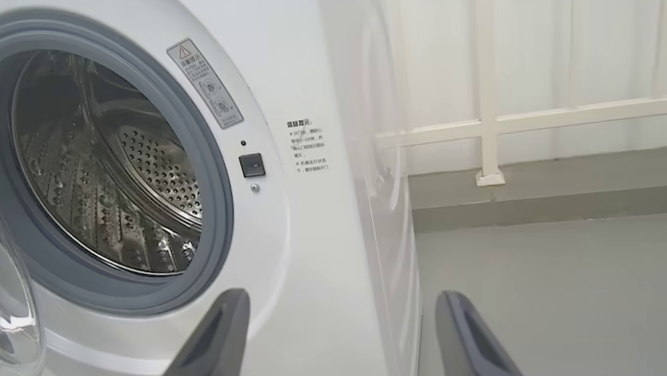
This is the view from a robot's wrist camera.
(1) Assess if point (278, 18) is at a larger distance from the camera than point (54, 282). (yes/no)
Solution: No
(2) Assess if point (105, 165) is at a larger distance from the camera than point (527, 249). (yes/no)
Solution: No
(3) Assess if point (645, 249) is at a larger distance from the camera than point (391, 310). (yes/no)
Solution: Yes
(4) What's the camera depth reading for point (78, 137)? (in cm)
Solution: ~82.1 cm
